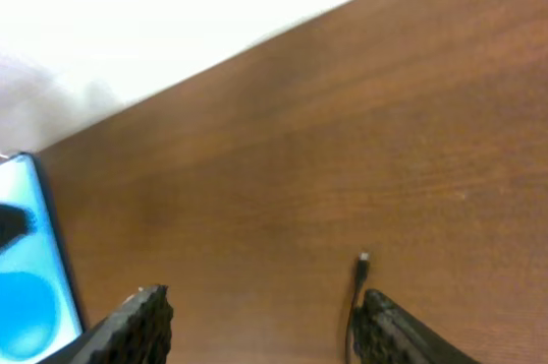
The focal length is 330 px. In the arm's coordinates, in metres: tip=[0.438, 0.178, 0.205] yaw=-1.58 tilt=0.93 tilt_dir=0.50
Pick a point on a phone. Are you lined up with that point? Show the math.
Phone: pixel (16, 291)
Spot straight below the gripper: (414, 302)
Error right in the image ~ -0.205 m
Error up in the image ~ 0.005 m
Image right, in the arm's axes = (cos(yaw), sin(yaw)) = (cos(-1.58), sin(-1.58)) = (-0.009, -1.000)
Image up, in the arm's axes = (-sin(yaw), cos(yaw)) = (1.000, -0.009)
Move = error right * image right + error up * image up = -0.205 * (-0.009, -1.000) + 0.005 * (1.000, -0.009) = (0.007, 0.205) m
New position = tip + move = (0.438, 0.178) + (0.007, 0.205) = (0.445, 0.383) m
Length of the move = sqrt(0.007**2 + 0.205**2) = 0.205 m
Lined up (within 0.02 m)? 0.205 >= 0.02, so no
